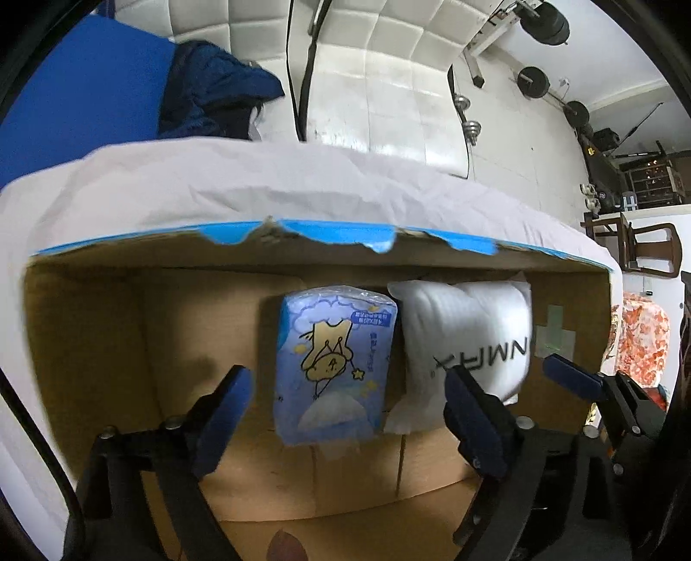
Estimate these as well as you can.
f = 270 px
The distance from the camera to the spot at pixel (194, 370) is 6.2 inches.
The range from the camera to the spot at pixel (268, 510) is 6.9 inches.
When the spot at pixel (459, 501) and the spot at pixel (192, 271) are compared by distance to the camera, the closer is the spot at pixel (192, 271).
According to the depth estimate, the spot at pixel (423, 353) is 6.0 inches from the camera.
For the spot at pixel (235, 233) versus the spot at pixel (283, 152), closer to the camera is the spot at pixel (235, 233).
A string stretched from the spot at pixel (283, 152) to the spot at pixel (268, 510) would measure 12.5 inches.
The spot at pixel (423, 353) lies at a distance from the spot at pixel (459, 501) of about 8.1 inches.
